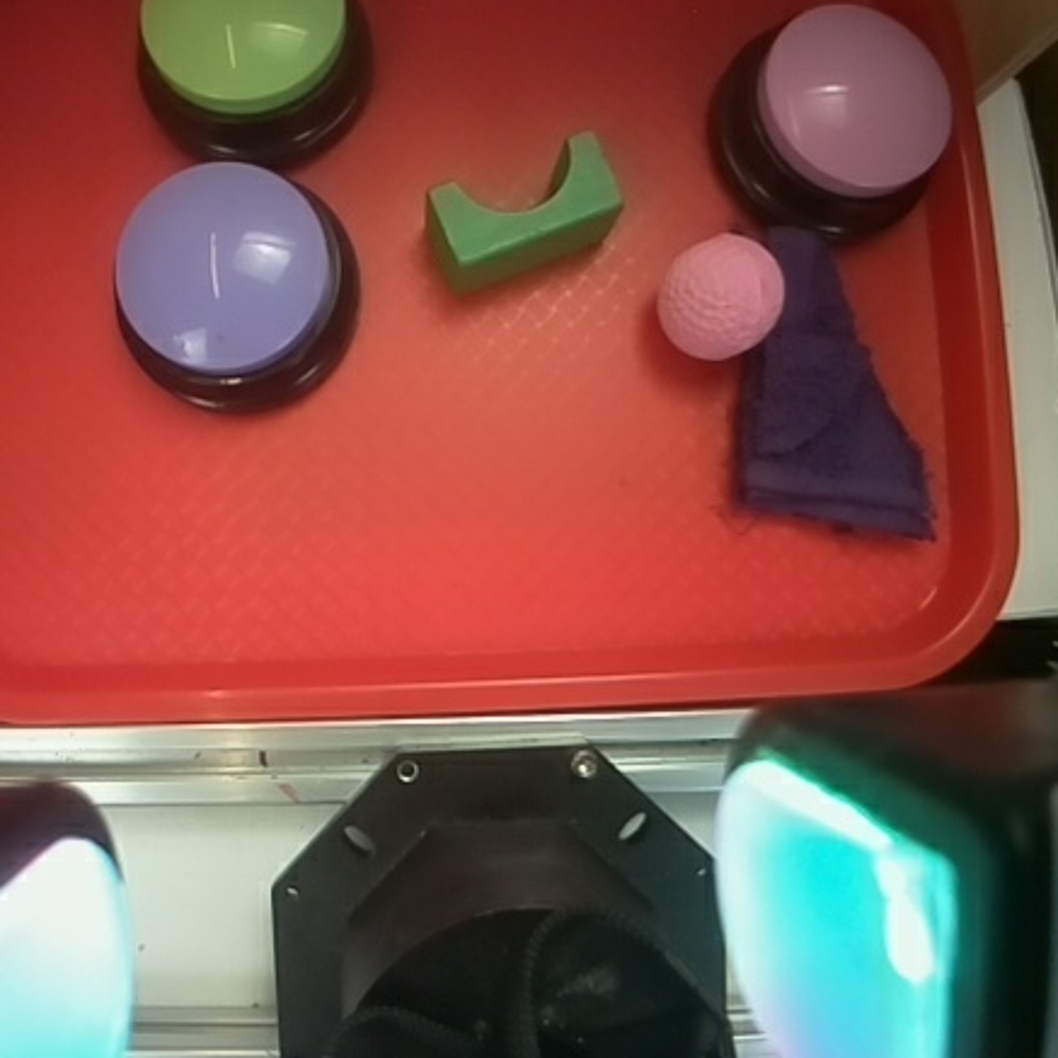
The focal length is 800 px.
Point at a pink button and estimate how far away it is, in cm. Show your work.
Position in the image: (848, 100)
Opposite edges: (781, 29), (925, 173)
Size in pixels = √((925 - 781)² + (173 - 29)²) = 204 px
Actual size ≈ 7.0 cm
Distance = focal length · actual size / size in pixels = 800 · 7.0 / 204 = 27.5 cm
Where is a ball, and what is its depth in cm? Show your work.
Position in the image: (720, 296)
Opposite edges: (673, 344), (766, 251)
Size in pixels = √((766 - 673)² + (344 - 251)²) = 132 px
Actual size ≈ 4.2 cm
Distance = focal length · actual size / size in pixels = 800 · 4.2 / 132 = 25.5 cm
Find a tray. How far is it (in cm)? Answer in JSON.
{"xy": [422, 657], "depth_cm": 29.4}
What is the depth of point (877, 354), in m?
0.296
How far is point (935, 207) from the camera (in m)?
0.291
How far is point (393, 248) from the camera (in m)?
0.297
